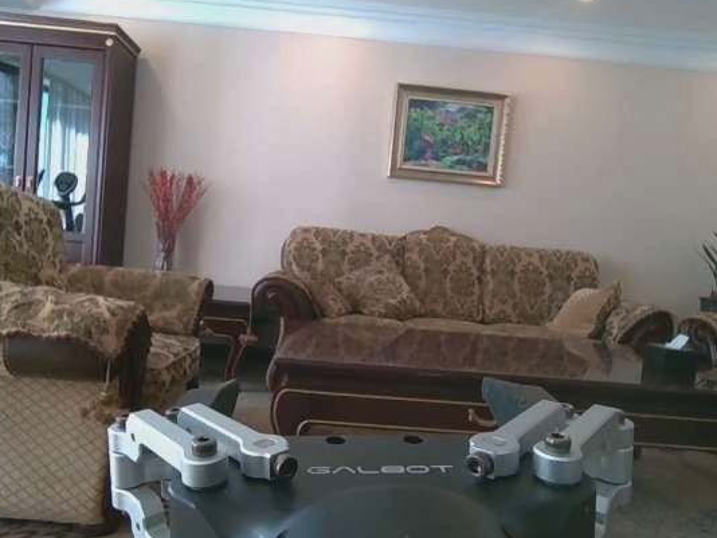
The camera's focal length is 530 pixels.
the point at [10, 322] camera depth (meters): 1.22
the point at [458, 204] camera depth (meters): 3.75
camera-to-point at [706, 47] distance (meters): 3.81
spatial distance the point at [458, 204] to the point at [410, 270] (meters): 0.67
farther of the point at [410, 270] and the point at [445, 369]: point at [410, 270]
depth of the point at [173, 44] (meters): 3.57
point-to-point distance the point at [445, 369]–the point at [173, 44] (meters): 3.08
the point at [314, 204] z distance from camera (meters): 3.69
